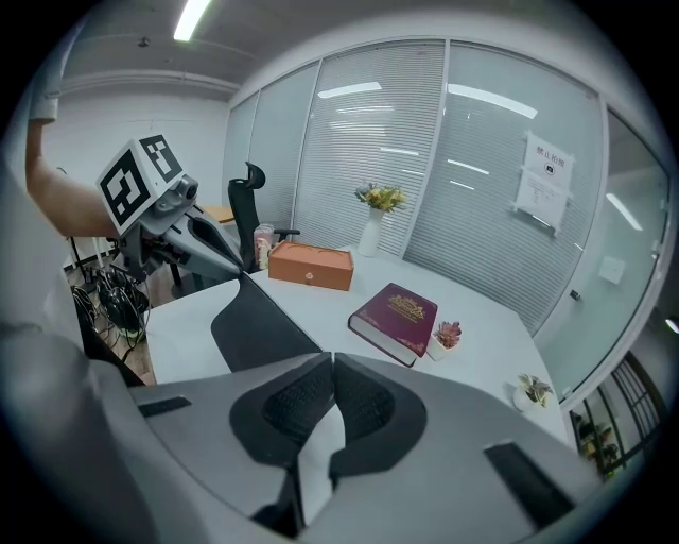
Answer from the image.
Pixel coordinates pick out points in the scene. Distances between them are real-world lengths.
* **Euclidean distance the spot at pixel x=369, y=174 to the spot at pixel x=241, y=249:** 40.6 inches.
* **the spot at pixel x=330, y=202 camera depth:** 48.7 inches.
* **which farther the spot at pixel x=241, y=249 or the spot at pixel x=383, y=200:** The spot at pixel x=241, y=249.
* **distance between the spot at pixel x=295, y=198 and the spot at pixel x=306, y=290:** 50.4 inches.
* **farther object (the spot at pixel x=306, y=290 | the spot at pixel x=390, y=133):** The spot at pixel x=390, y=133.
* **camera depth of the spot at pixel x=369, y=174:** 39.0 inches.
* **estimated 3D distance, the spot at pixel x=383, y=200 to the spot at pixel x=390, y=133:** 25.1 inches.
